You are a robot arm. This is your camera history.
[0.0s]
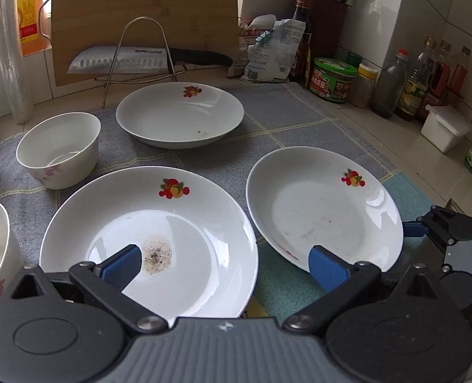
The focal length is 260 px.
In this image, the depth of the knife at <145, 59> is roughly 37.7 cm.
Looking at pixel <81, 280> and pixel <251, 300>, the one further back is pixel <251, 300>.
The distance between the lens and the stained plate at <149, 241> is 22.3 cm.
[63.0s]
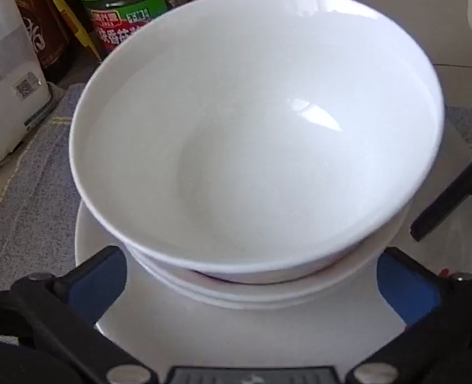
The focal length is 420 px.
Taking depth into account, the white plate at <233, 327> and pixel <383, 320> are 6.2 cm apart.
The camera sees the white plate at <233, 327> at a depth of 17.2 cm.
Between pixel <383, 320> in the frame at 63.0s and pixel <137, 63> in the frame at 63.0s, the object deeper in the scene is pixel <383, 320> in the frame at 63.0s.
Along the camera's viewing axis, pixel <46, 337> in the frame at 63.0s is 7.5 cm out.
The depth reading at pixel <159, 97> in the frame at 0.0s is 38.8 cm.
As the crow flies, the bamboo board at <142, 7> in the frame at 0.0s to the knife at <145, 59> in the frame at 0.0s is 9.9 cm.
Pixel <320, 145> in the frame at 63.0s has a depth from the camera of 14.5 cm.
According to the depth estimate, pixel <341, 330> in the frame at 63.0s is 16.4 cm from the camera.
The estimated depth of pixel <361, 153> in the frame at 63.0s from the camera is 13.4 cm.
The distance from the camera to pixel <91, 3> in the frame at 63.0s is 27.4 cm.
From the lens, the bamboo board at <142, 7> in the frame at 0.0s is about 33.7 cm away.
